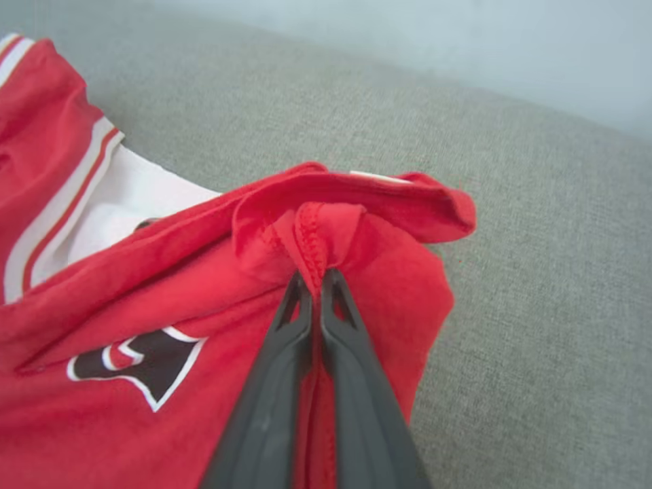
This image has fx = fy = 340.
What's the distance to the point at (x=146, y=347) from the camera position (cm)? 13.5 cm
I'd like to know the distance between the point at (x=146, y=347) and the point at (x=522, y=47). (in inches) 15.9 in
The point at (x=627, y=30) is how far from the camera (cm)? 27.1 cm
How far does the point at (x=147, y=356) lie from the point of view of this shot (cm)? 13.4 cm
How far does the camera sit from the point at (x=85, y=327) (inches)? 5.2 in
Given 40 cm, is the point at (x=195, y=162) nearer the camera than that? yes
